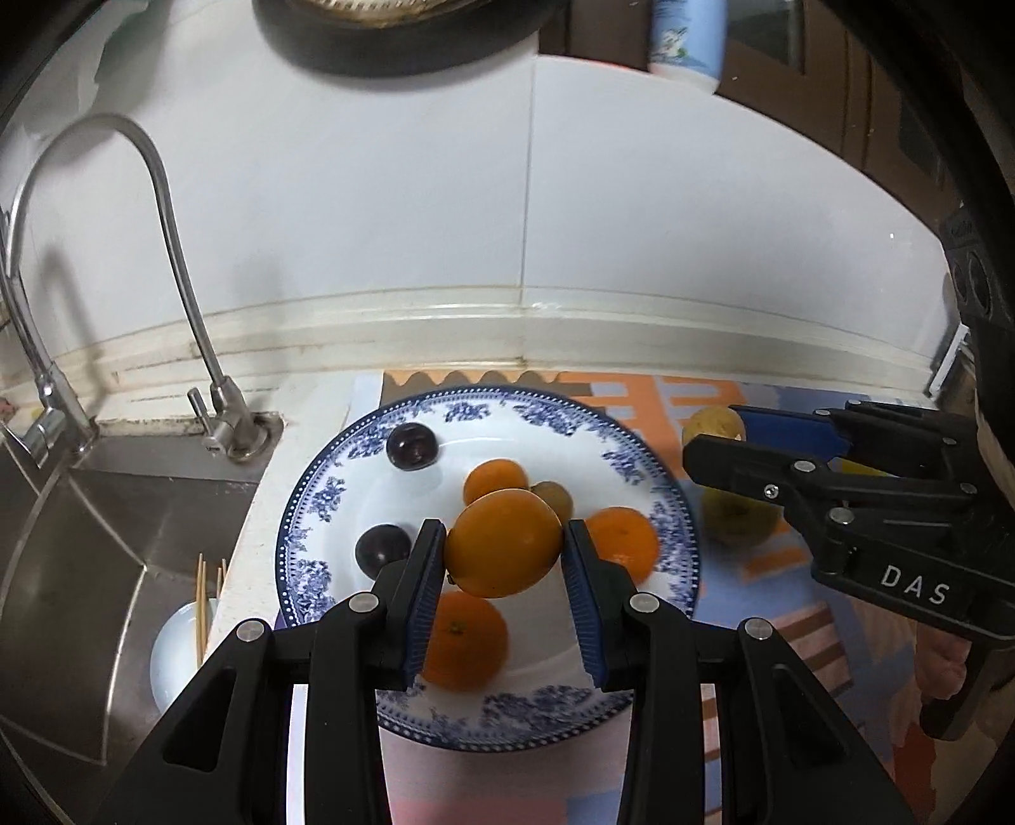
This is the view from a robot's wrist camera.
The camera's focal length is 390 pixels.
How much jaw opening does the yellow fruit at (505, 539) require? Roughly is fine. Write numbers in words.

four centimetres

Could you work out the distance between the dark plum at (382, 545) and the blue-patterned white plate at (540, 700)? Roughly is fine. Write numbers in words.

ten centimetres

